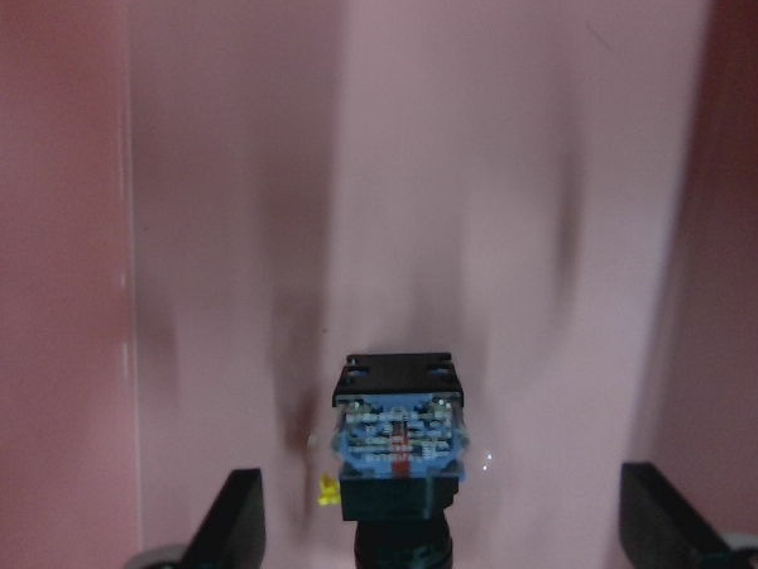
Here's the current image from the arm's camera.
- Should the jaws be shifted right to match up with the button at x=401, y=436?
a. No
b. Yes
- a. No
